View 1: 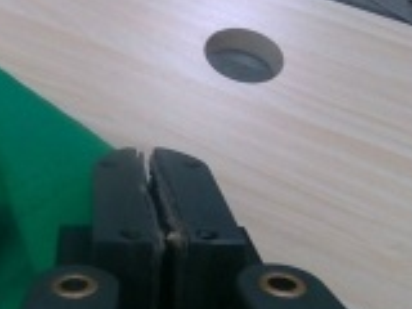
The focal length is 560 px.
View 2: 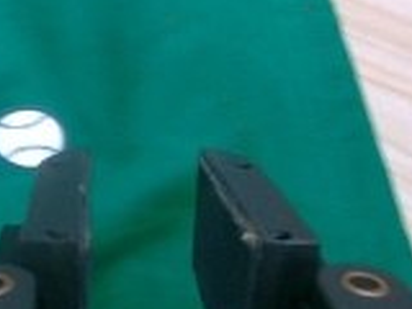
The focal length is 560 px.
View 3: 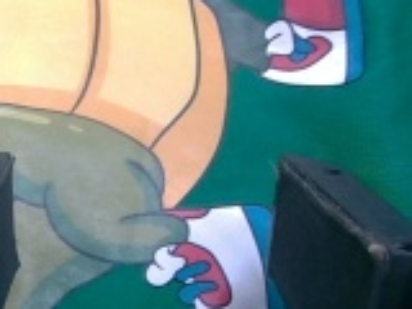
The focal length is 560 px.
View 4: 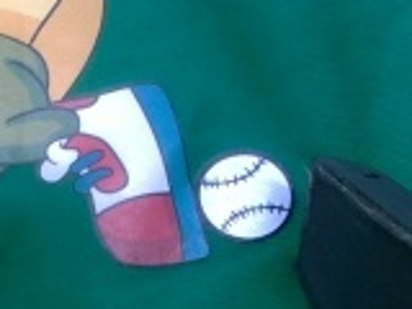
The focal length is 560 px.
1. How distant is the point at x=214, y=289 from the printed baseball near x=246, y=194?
About 20 mm
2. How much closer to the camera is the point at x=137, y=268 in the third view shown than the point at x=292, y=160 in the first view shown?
204 mm
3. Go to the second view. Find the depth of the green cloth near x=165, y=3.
About 178 mm
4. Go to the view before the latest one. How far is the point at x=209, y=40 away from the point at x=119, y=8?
About 24 mm
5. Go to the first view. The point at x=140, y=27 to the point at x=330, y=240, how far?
About 177 mm
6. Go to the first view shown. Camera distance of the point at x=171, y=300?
About 78 mm
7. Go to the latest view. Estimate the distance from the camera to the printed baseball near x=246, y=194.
About 117 mm
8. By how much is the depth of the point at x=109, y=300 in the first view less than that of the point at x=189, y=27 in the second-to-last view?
77 mm
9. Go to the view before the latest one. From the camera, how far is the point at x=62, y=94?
About 127 mm
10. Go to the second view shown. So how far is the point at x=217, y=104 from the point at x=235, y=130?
About 9 mm
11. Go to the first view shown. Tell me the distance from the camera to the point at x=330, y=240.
About 294 mm
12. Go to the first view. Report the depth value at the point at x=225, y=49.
About 378 mm
